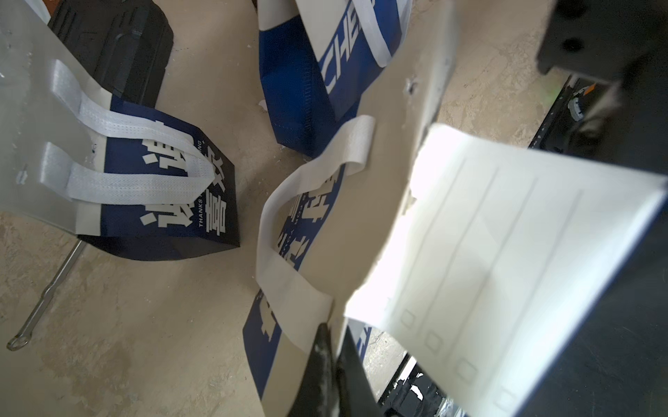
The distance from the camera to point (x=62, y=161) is fifteen centimetres.
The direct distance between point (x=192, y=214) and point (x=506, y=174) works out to twenty-five centimetres.
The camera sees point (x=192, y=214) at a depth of twenty-three centimetres.
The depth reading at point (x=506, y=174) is seven centimetres.
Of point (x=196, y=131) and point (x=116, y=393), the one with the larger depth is point (x=116, y=393).
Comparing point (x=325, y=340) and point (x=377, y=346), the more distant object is point (x=377, y=346).
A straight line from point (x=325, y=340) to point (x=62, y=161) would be nineteen centimetres long.
